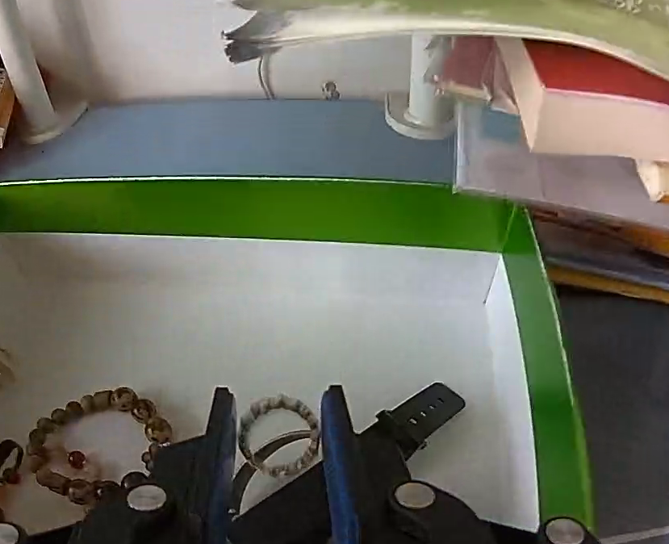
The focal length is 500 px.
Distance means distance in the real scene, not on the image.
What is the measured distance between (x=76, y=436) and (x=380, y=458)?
162 millimetres

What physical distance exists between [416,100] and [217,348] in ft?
0.79

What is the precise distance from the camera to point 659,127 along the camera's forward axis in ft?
0.48

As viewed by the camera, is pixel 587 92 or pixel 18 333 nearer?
pixel 587 92

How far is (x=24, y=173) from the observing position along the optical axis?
1.113 feet

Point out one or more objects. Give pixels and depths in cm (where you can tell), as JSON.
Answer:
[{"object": "brown bracelet", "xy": [92, 443]}, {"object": "black watch", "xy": [399, 427], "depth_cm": 18.3}, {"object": "pale bracelet", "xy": [278, 431]}]

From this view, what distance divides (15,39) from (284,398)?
370mm

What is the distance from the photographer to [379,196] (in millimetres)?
200

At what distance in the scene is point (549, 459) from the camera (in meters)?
0.14

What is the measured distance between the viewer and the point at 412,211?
203 millimetres

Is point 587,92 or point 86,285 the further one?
point 86,285

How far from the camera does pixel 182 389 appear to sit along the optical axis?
0.21 m

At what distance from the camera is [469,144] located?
0.20 m

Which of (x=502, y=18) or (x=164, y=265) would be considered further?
(x=164, y=265)

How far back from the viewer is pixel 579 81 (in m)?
0.14

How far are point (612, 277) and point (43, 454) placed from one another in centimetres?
28.2

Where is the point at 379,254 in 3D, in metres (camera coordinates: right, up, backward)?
(0.020, 0.008, -0.220)

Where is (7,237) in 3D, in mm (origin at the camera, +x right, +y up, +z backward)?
(-178, 20, -230)
